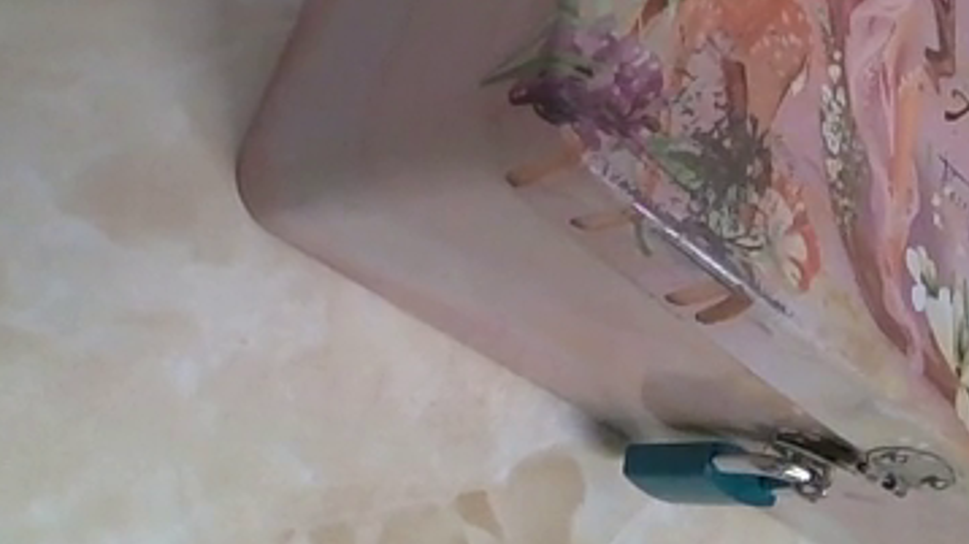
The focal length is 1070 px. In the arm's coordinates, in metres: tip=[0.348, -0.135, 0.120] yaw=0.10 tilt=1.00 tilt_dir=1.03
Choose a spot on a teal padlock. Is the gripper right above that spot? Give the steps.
Teal padlock: pixel (705, 474)
Spot straight below the gripper: (8, 477)
Offset right in the picture: about 0.134 m
Offset up in the picture: about 0.000 m
Picture right, in the arm's axes = (cos(yaw), sin(yaw)) = (cos(0.10), sin(0.10)) = (0.995, 0.100)
Picture up, in the arm's axes = (-sin(yaw), cos(yaw)) = (-0.100, 0.995)
Move = offset right * picture right + offset up * picture up = 0.134 * (0.995, 0.100) + 0.000 * (-0.100, 0.995) = (0.133, 0.013) m
Goal = tip + move = (0.348, -0.135) + (0.133, 0.013) = (0.481, -0.122) m
Length of the move = sqrt(0.133^2 + 0.013^2) = 0.134 m
Lined up (within 0.02 m)? 0.134 >= 0.02, so no
